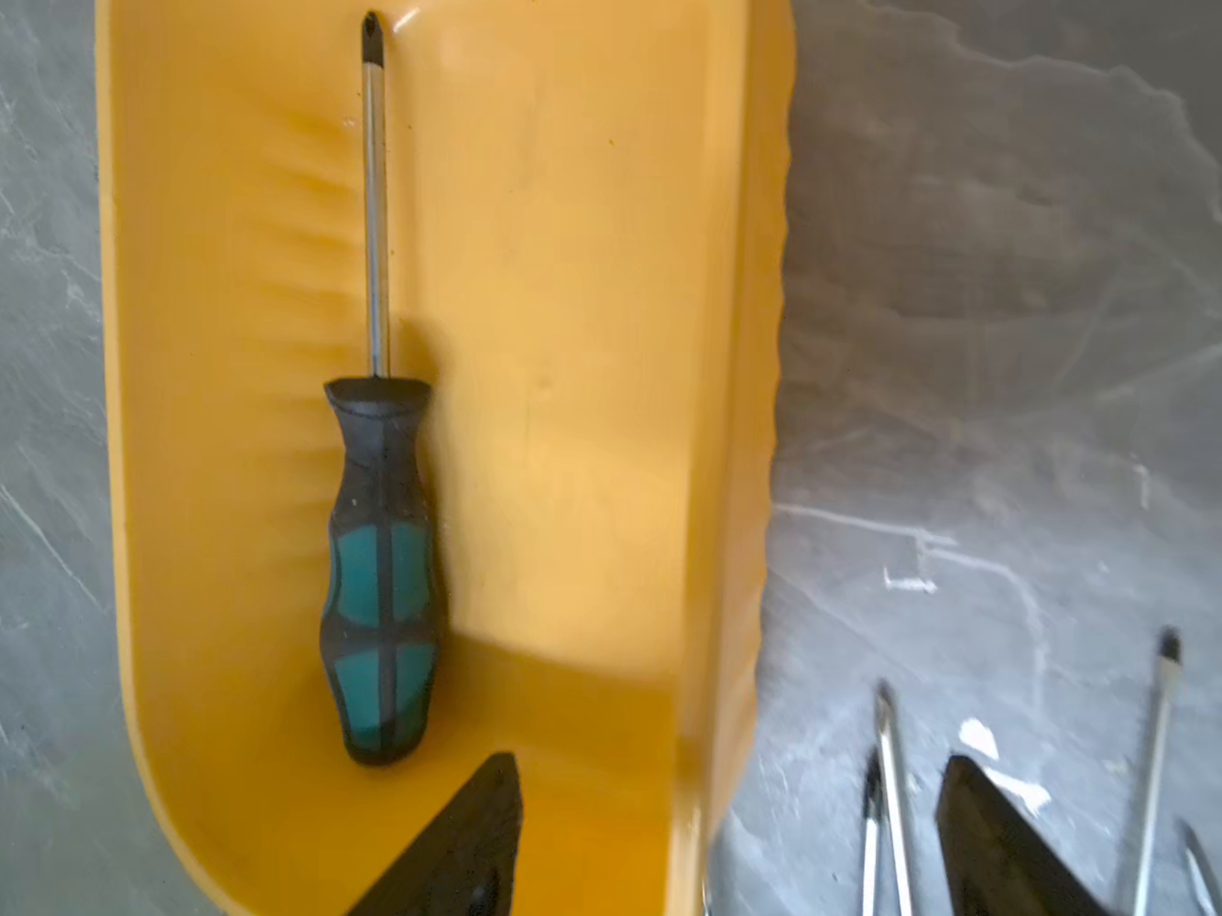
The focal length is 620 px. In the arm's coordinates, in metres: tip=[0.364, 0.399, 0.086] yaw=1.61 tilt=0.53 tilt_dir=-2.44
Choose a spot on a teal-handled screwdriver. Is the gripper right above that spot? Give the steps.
Teal-handled screwdriver: pixel (385, 613)
Going straight down, the gripper lands at: (803, 617)
Offset right in the picture ≈ -0.118 m
Offset up in the picture ≈ -0.004 m
Picture right, in the arm's axes = (cos(yaw), sin(yaw)) = (cos(1.61), sin(1.61)) = (-0.039, 0.999)
Picture up, in the arm's axes = (-sin(yaw), cos(yaw)) = (-0.999, -0.039)
Move = offset right * picture right + offset up * picture up = -0.118 * (-0.039, 0.999) + (-0.004) * (-0.999, -0.039) = (0.009, -0.118) m
Target = tip + move = (0.364, 0.399) + (0.009, -0.118) = (0.373, 0.281) m
Distance to move = sqrt(0.009^2 + (-0.118)^2) = 0.118 m
Lined up (within 0.02 m)? 0.118 >= 0.02, so no
